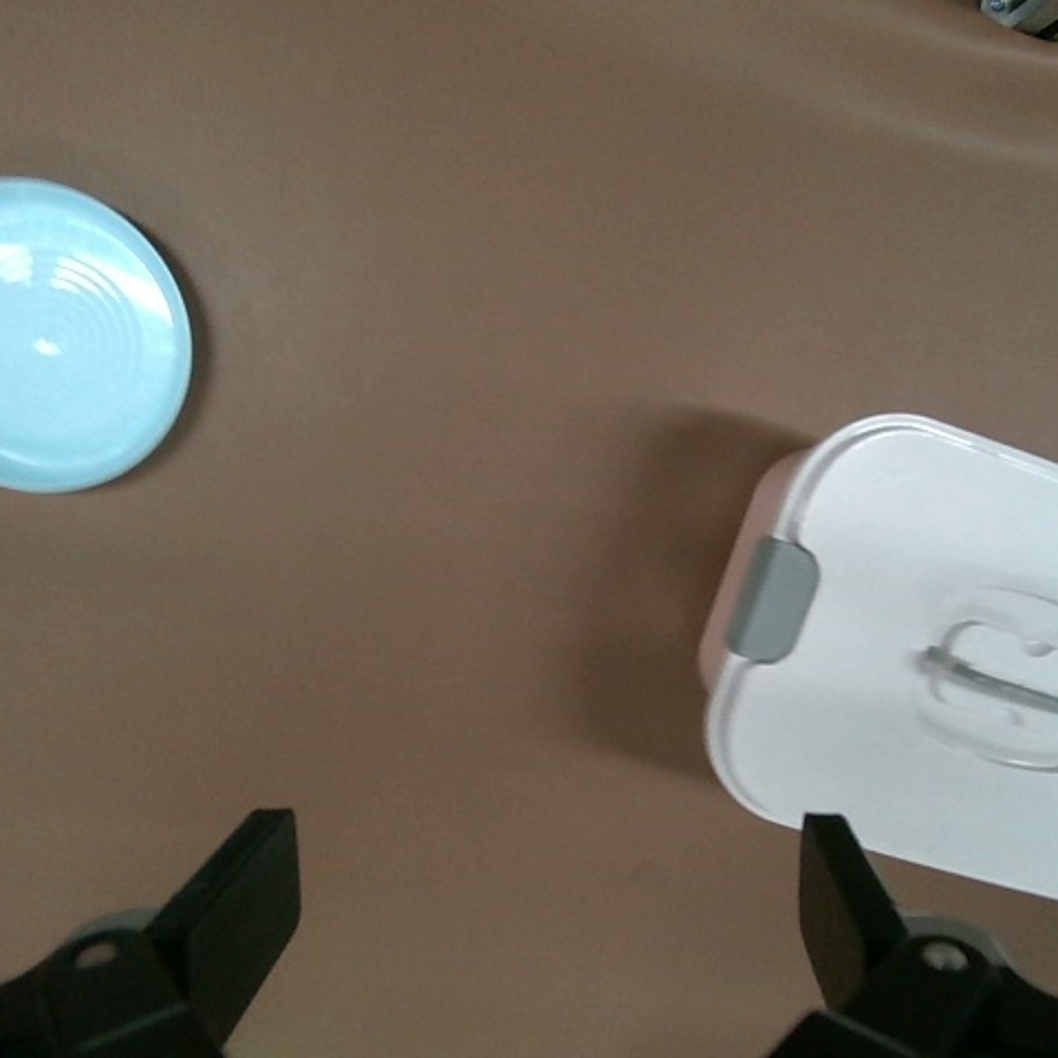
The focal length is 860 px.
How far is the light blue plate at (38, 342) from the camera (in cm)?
52.0
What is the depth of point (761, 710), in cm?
46.1
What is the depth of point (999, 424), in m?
0.613
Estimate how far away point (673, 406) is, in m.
0.585
